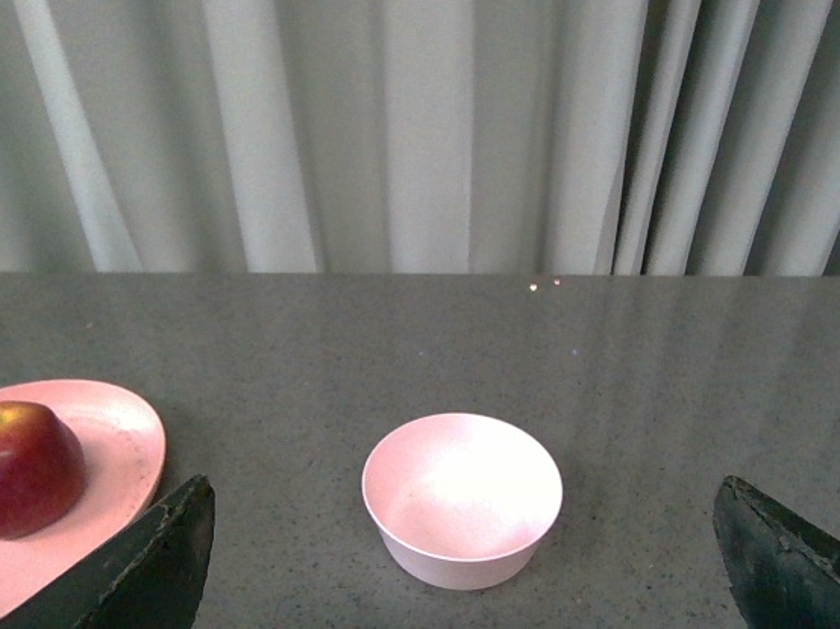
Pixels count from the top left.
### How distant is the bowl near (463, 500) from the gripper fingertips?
336 millimetres in a straight line.

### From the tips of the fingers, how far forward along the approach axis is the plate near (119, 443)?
Around 294 millimetres forward.

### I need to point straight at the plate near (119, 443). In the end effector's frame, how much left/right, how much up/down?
It's 239 millimetres left and 222 millimetres down in the gripper's frame.

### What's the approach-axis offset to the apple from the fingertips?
209 millimetres ahead.

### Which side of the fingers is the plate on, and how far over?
My estimate is 239 millimetres left.

